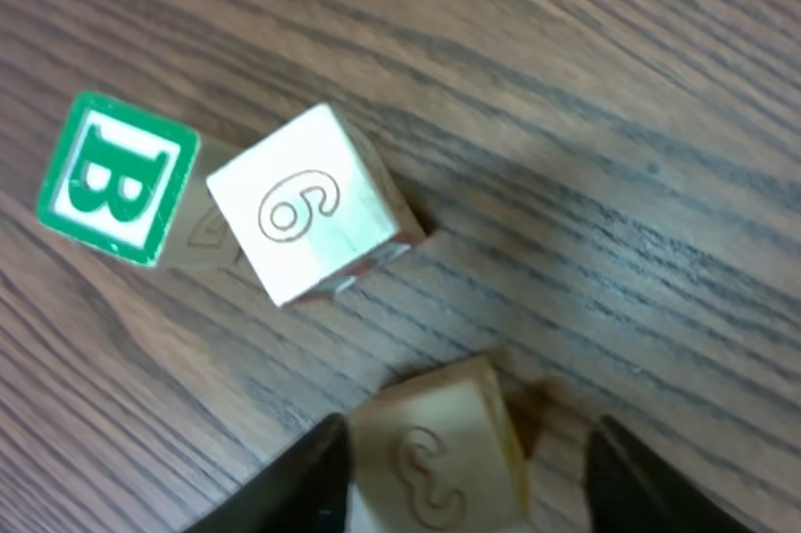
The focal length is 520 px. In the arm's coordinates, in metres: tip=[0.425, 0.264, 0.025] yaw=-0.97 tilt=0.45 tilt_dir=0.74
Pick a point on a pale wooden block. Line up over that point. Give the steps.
Pale wooden block: at (441, 468)
Spot straight below the gripper: (465, 440)
Gap right in the picture ~ -0.004 m
Gap up in the picture ~ -0.006 m
Picture right, in the arm's axes = (cos(yaw), sin(yaw)) = (cos(-0.97), sin(-0.97)) = (0.565, -0.825)
Picture up, in the arm's axes = (-sin(yaw), cos(yaw)) = (0.825, 0.565)
Move = gap right * picture right + gap up * picture up = -0.004 * (0.565, -0.825) + (-0.006) * (0.825, 0.565) = (-0.007, 0.000) m
Target = tip + move = (0.425, 0.264) + (-0.007, 0.000) = (0.418, 0.264) m
Distance to move = sqrt((-0.007)**2 + 0.000**2) = 0.007 m
Lined up before moving (within 0.02 m)? 0.007 < 0.02, so yes
